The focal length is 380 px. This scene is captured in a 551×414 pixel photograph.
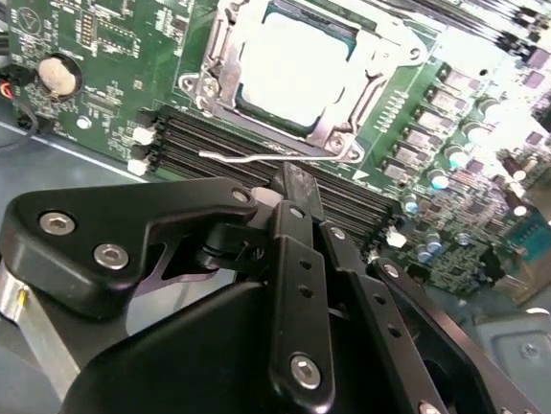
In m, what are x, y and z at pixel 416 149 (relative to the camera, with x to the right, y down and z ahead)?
(0.071, -0.029, 0.193)

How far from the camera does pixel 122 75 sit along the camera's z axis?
0.645 ft

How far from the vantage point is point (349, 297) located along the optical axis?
0.098 metres

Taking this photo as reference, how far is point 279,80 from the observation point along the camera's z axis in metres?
0.179

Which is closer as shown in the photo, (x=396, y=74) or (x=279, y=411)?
(x=279, y=411)

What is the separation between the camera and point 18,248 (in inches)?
2.67

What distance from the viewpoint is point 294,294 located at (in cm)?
8.2

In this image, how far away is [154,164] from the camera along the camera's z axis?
0.213 meters

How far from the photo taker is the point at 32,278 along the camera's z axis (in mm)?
70

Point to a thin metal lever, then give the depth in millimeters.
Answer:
(246, 159), 211 millimeters

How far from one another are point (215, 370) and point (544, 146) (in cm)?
19.8

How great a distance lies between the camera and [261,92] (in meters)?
0.184

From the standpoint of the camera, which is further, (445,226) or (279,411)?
(445,226)

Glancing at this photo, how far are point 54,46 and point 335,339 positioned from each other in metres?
0.202

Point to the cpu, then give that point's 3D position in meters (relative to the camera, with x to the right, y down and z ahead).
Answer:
(295, 66), at (0.009, -0.064, 0.175)

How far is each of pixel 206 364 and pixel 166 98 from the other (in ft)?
0.546

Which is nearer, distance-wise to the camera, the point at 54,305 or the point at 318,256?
the point at 54,305

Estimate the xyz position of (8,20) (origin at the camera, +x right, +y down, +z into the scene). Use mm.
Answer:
(-136, -95, 188)

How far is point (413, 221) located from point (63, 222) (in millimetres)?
178
